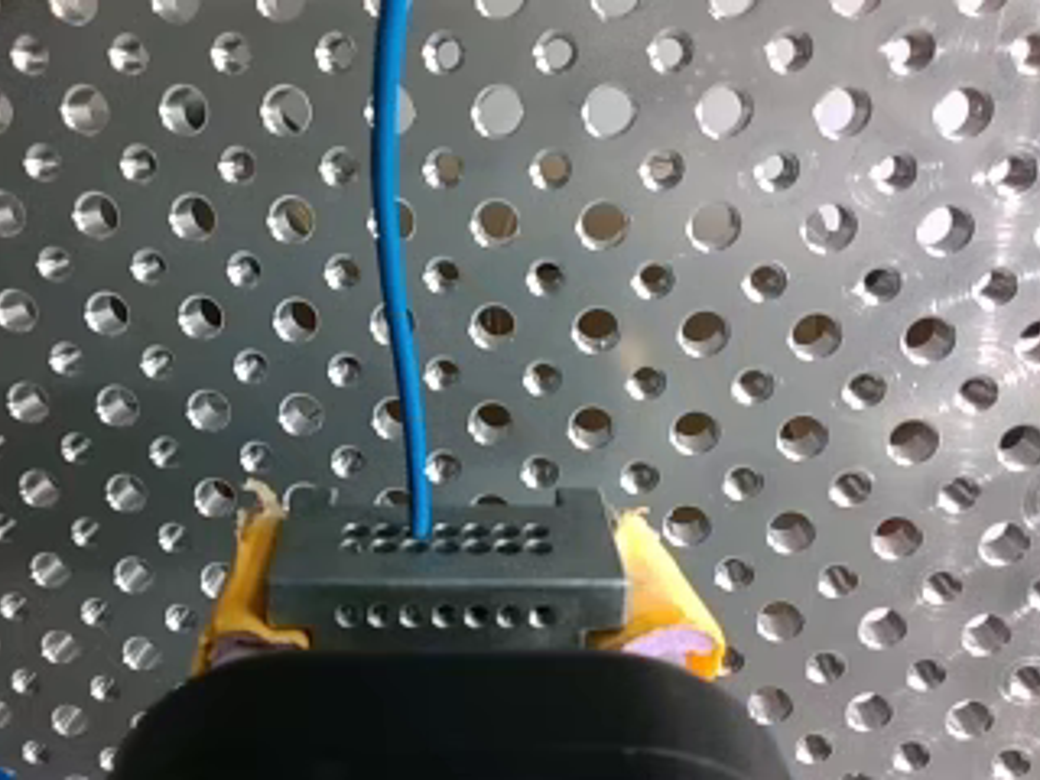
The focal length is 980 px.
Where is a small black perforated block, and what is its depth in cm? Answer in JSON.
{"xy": [508, 583], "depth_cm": 11.7}
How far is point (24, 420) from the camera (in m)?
0.212
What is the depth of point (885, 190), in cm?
17.5
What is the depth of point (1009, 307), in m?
0.178
